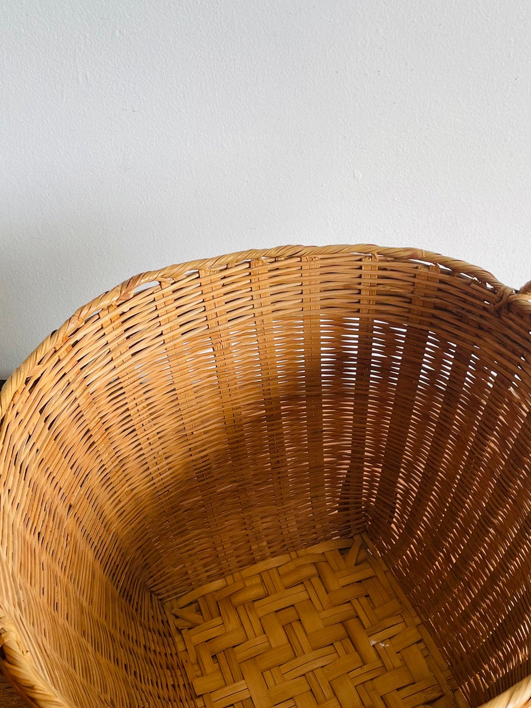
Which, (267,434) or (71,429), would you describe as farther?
(267,434)

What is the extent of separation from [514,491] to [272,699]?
0.31 meters

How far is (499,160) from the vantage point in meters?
0.72

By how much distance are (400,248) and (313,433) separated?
9.3 inches

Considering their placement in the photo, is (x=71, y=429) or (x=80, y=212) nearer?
(x=71, y=429)

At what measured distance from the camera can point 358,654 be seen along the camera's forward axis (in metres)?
0.68

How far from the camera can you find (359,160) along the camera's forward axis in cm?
72

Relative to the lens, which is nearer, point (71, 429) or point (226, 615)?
point (71, 429)

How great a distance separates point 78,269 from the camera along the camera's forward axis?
0.82 meters

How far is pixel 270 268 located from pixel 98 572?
0.34 m

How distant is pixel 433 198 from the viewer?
0.75 metres

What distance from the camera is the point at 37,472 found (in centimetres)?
56

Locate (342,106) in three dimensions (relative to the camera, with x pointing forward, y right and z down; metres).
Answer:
(0.68, 0.08, -0.24)

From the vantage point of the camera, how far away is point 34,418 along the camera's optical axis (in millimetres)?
552

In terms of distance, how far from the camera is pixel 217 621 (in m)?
0.72

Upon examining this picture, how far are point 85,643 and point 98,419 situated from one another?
0.64ft

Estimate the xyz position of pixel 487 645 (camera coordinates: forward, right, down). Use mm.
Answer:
(633, 215, 282)

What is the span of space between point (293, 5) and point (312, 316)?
0.92ft

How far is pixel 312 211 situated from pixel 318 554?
40cm

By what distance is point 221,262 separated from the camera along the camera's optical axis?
63cm

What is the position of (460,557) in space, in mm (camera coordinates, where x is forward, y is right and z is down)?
(690, 204, 213)
